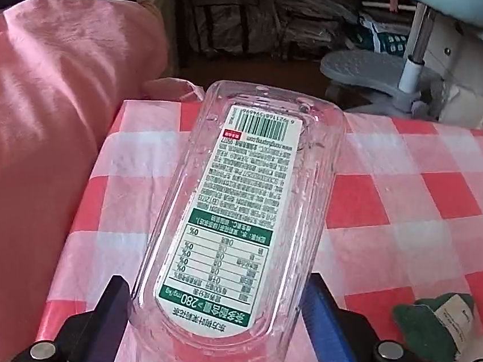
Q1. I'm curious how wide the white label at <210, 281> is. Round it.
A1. 3cm

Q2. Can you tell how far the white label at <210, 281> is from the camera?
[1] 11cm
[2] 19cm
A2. 1

